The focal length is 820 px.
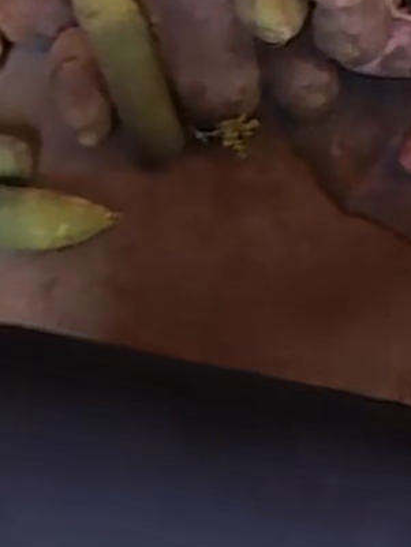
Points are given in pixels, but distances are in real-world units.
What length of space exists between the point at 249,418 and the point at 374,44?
0.575 metres

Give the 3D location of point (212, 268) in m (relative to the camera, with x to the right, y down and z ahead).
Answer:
(0.006, -0.004, 0.745)

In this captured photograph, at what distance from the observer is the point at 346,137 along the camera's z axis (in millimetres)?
788

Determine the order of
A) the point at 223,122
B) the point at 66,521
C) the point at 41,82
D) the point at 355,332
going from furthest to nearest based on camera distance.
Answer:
the point at 41,82 → the point at 223,122 → the point at 355,332 → the point at 66,521

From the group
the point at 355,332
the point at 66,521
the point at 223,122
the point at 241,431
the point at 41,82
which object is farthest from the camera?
the point at 41,82

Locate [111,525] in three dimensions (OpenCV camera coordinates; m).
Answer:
(-0.023, 0.063, 0.202)

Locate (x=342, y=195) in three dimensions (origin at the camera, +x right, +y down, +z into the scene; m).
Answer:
(0.129, -0.073, 0.780)

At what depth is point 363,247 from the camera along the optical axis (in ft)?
2.438

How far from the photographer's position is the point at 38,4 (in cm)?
83.7

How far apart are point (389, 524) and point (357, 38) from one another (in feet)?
1.880

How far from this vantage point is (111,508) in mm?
204

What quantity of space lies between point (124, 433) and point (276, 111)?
1.969 ft

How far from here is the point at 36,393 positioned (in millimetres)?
220

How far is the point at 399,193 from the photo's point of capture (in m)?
0.763

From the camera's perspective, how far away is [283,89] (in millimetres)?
773

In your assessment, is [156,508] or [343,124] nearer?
[156,508]

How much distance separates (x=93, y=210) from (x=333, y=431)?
0.535 meters

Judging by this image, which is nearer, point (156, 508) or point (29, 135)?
point (156, 508)

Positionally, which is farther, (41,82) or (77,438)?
(41,82)

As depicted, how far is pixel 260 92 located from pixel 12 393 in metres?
0.594

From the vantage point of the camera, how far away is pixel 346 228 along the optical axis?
2.471 ft

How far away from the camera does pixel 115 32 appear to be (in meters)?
0.774

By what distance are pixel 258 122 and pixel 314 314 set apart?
197 mm
